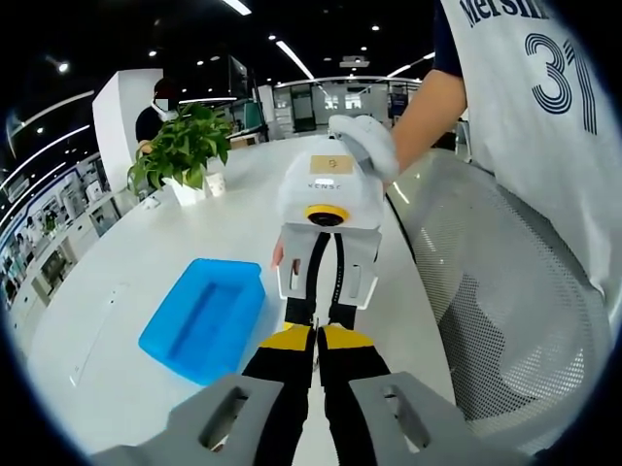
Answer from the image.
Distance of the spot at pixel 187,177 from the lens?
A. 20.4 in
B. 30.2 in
A.
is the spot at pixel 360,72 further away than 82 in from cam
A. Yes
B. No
A.
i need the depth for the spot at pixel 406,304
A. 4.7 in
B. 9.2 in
B.
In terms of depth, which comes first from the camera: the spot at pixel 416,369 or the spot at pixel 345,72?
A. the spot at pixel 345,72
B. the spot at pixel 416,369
B.
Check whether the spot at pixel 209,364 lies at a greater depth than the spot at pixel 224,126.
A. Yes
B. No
B.
